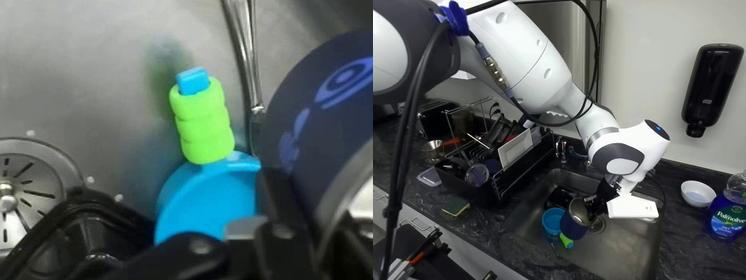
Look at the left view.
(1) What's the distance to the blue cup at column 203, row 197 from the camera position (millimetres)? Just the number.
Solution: 445
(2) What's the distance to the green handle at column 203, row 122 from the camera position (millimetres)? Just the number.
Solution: 377
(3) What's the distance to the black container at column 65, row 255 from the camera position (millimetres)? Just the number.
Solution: 413
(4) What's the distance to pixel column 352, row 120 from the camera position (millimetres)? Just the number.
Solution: 134
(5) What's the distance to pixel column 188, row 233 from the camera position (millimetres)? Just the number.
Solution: 123
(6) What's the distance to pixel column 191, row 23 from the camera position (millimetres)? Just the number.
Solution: 389
